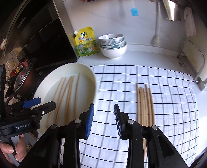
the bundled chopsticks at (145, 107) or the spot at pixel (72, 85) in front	the bundled chopsticks at (145, 107)
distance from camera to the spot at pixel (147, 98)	235 mm
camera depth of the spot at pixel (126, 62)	368 mm
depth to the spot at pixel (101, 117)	231 mm
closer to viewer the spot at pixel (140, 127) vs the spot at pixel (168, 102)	the spot at pixel (140, 127)
